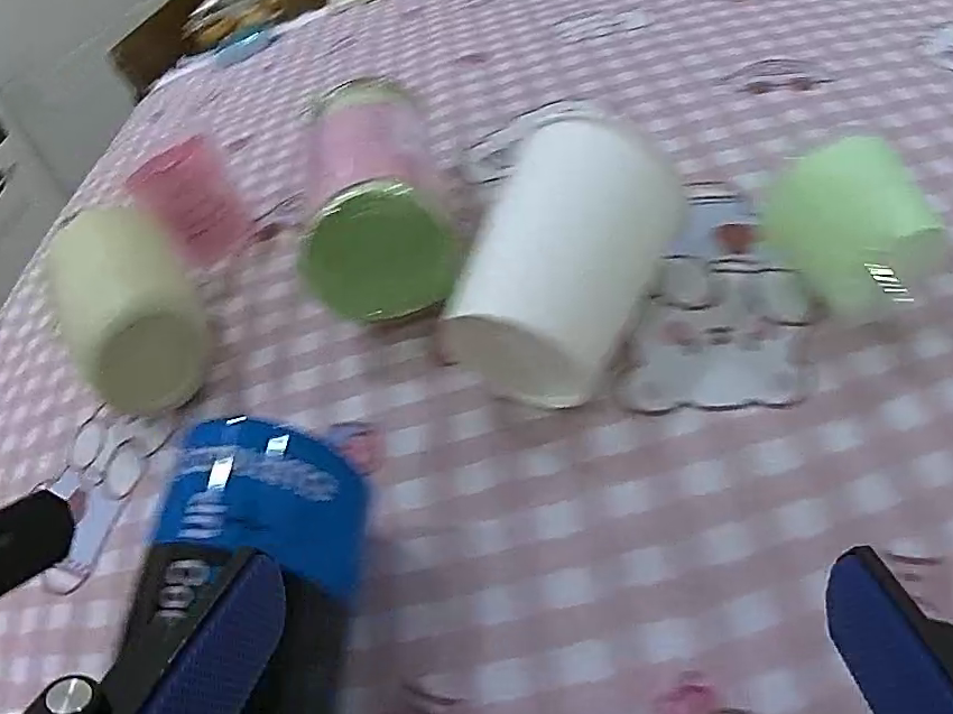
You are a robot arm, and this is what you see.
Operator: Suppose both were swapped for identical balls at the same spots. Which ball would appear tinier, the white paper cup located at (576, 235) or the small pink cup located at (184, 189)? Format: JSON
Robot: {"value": "the small pink cup"}
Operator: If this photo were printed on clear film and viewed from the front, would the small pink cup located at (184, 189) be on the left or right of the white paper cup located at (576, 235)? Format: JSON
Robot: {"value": "left"}
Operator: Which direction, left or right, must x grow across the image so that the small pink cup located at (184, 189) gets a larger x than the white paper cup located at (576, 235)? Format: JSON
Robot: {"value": "left"}
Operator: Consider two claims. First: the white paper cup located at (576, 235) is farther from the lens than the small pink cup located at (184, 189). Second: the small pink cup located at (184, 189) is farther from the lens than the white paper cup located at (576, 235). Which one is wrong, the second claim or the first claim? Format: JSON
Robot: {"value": "the first claim"}
